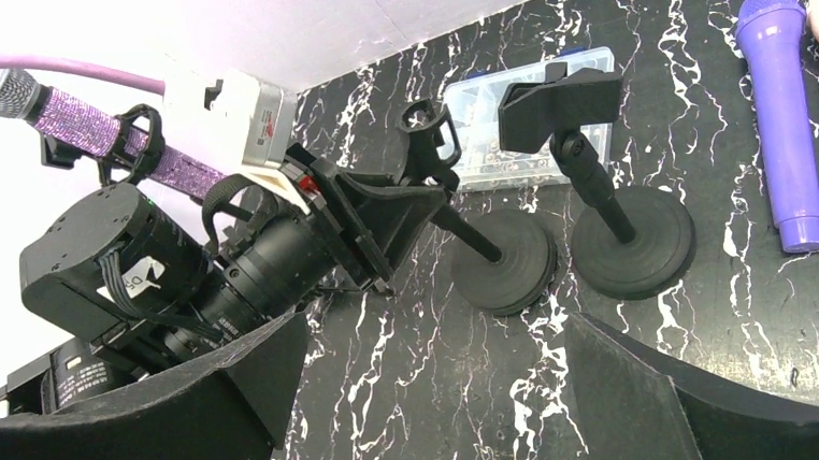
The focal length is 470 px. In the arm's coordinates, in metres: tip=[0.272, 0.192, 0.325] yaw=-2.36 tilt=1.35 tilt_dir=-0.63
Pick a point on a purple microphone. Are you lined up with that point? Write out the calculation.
Purple microphone: at (770, 24)
Going straight down, the gripper lands at: (645, 411)
Offset right in the picture ≈ 0.162 m
Offset up in the picture ≈ 0.294 m
Picture right, in the arm's axes = (cos(yaw), sin(yaw)) = (cos(-2.36), sin(-2.36)) = (-0.710, -0.704)
Picture up, in the arm's axes = (-sin(yaw), cos(yaw)) = (0.704, -0.710)
Move = offset right * picture right + offset up * picture up = 0.162 * (-0.710, -0.704) + 0.294 * (0.704, -0.710) = (0.092, -0.323) m
New position = tip + move = (0.272, 0.192) + (0.092, -0.323) = (0.364, -0.131) m
Length of the move = sqrt(0.092^2 + (-0.323)^2) = 0.336 m
Lined up (within 0.02 m)? 0.336 >= 0.02, so no
